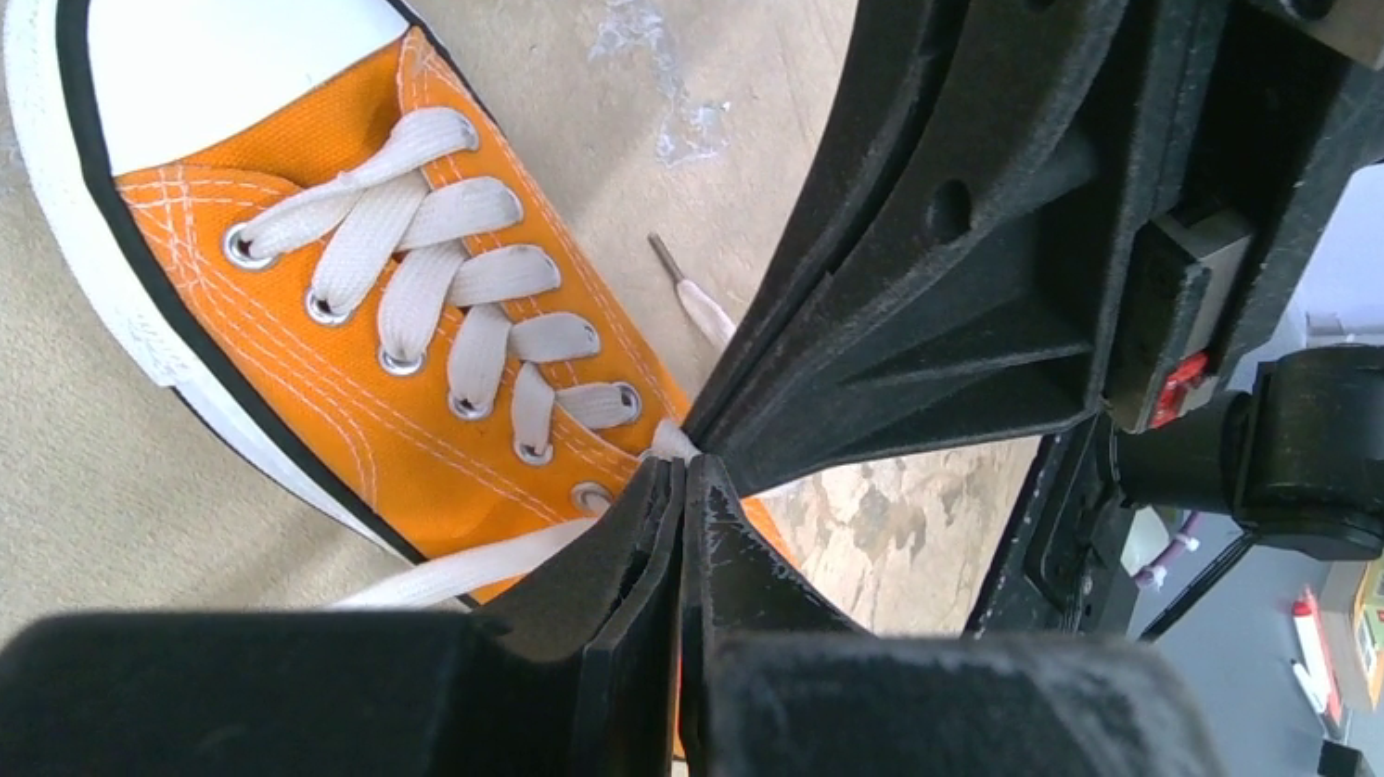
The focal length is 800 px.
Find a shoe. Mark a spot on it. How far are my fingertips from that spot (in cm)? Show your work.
Where the fingertips would meet: at (686, 475), depth ≈ 14.8 cm
Shoe: at (336, 277), depth ≈ 15.2 cm
Forward = object depth − fingertip depth = 15.2 − 14.8 = 0.4 cm
Right of the fingertips ≈ -6.7 cm
Down from the fingertips ≈ -3.7 cm
Straight-line distance = √(forward² + right² + down²) = √(0.4² + (-6.7)² + (-3.7)²) = 7.7 cm
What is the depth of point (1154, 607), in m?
0.469
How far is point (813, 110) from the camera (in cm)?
29.9
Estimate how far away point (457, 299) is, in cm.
16.3
